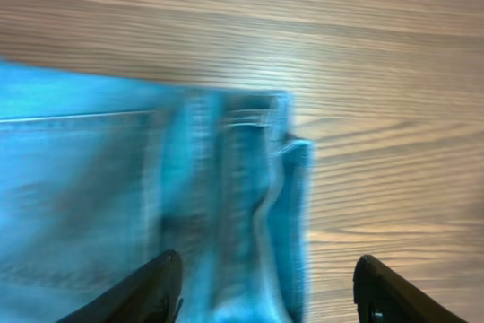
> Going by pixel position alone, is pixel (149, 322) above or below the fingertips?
below
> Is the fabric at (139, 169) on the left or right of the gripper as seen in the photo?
left
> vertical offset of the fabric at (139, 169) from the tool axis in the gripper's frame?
down by 5.0 centimetres
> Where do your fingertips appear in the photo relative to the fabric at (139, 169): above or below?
below
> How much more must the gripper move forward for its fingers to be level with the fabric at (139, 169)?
approximately 16.4 centimetres
